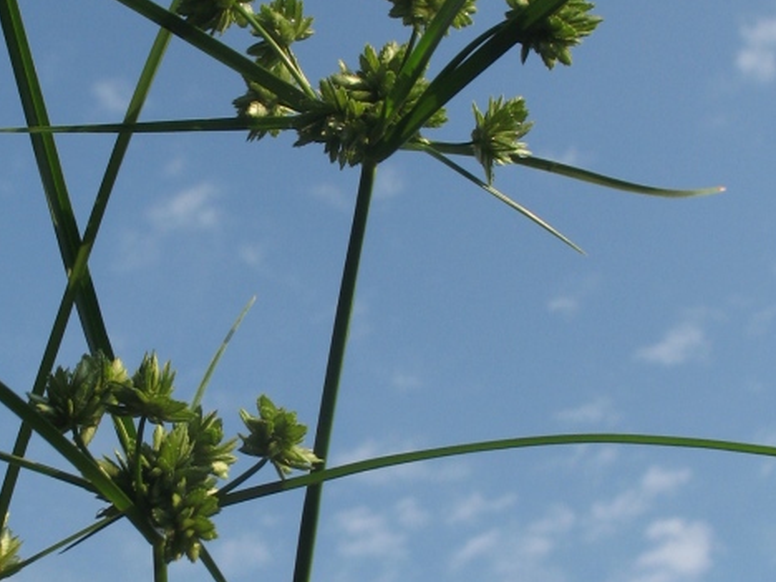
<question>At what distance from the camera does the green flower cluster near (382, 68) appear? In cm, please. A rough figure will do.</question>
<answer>26 cm</answer>
